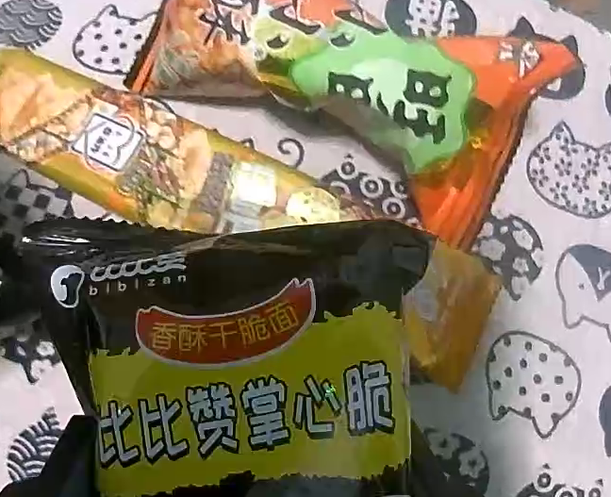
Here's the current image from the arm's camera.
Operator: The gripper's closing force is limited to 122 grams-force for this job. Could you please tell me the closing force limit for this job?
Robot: 122 grams-force
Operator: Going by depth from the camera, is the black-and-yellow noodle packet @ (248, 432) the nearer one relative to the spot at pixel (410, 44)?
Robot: Yes
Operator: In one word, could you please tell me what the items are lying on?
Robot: Fabric
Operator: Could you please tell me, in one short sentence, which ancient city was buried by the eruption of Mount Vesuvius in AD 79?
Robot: The Roman city of Pompeii was buried by the eruption.
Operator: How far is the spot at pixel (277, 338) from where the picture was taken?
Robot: 10.1 cm
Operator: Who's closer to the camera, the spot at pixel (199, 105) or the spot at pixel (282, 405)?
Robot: The spot at pixel (282, 405)
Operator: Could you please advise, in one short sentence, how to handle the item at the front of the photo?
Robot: Grip it gently so that the wrapper does not tear and the contents are not crushed.
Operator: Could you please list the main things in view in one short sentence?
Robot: There is a black-and-yellow packet, a long yellow packet and an orange-and-green packet on cat-patterned fabric.
